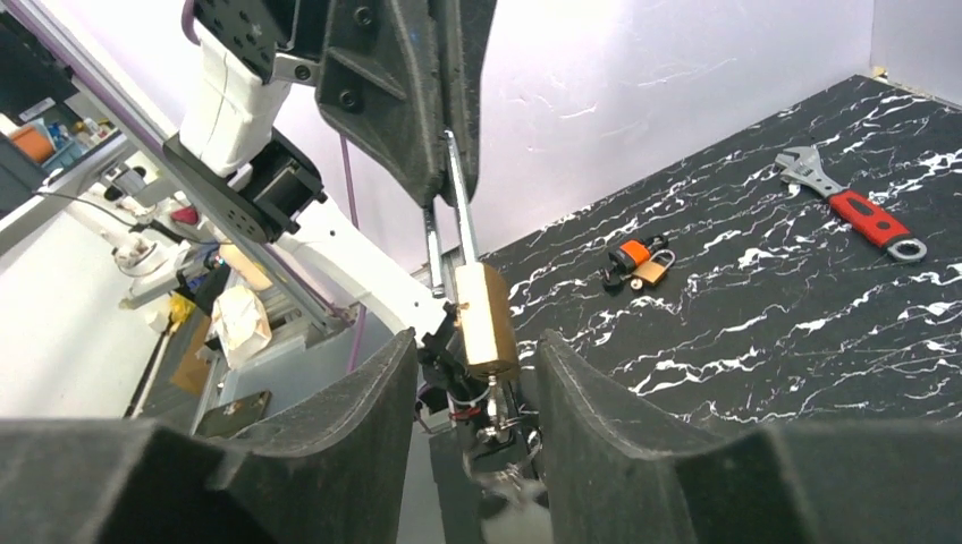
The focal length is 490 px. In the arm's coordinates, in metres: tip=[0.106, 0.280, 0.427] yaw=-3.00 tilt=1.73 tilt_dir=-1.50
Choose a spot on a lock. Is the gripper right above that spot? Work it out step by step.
Lock: pixel (488, 317)
Going straight down, the gripper lands: below the image
Gap right in the image ≈ 0.017 m
Gap up in the image ≈ -0.016 m (as if seen from straight overhead; perspective puts the point's pixel above the landing spot)
Image right, in the arm's axes = (cos(yaw), sin(yaw)) = (cos(-3.00), sin(-3.00)) = (-0.990, -0.141)
Image up, in the arm's axes = (-sin(yaw), cos(yaw)) = (0.141, -0.990)
Move = gap right · image right + gap up · image up = 0.017 · (-0.990, -0.141) + (-0.016) · (0.141, -0.990) = (-0.019, 0.013) m
New position = tip + move = (0.106, 0.280) + (-0.019, 0.013) = (0.087, 0.293) m
Distance to move = √((-0.019)² + 0.013²) = 0.023 m
Lined up (within 0.02 m)? 0.023 ≥ 0.02, so no
